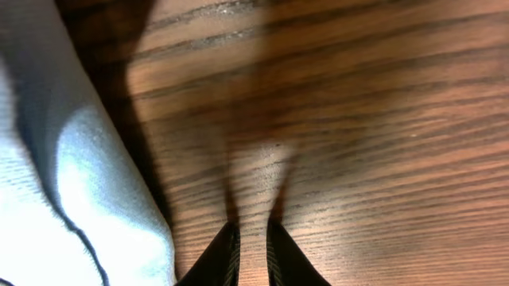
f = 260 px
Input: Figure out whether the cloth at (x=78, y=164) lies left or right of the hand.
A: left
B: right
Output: A
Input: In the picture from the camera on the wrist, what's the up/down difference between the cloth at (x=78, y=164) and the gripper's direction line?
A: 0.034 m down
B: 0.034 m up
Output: B
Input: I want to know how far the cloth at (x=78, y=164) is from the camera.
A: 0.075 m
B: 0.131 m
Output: A
